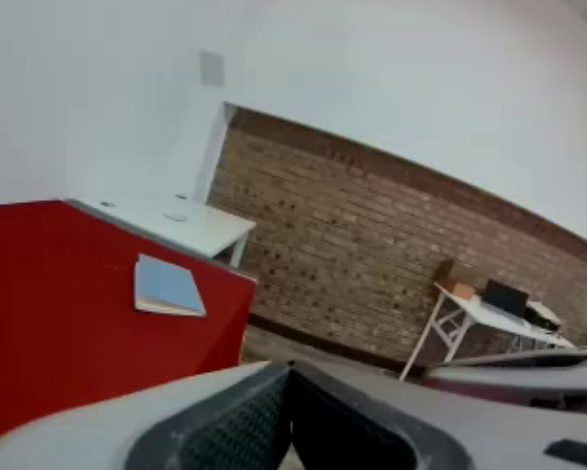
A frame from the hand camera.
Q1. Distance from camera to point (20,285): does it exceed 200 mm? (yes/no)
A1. Yes.

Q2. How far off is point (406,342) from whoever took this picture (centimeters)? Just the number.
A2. 204

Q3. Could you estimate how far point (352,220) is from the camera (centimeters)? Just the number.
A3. 194

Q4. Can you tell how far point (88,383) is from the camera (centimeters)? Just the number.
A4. 32

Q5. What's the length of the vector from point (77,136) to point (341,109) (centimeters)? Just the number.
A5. 142

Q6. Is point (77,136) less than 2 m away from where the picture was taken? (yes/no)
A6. Yes.

